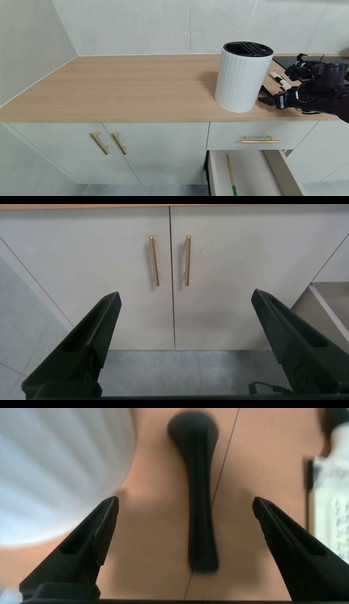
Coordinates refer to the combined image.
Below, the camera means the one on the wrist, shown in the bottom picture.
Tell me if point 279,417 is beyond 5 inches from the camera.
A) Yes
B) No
A) Yes
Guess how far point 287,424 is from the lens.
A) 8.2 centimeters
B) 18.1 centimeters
B) 18.1 centimeters
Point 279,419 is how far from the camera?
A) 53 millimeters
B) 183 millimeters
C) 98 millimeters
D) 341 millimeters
B) 183 millimeters
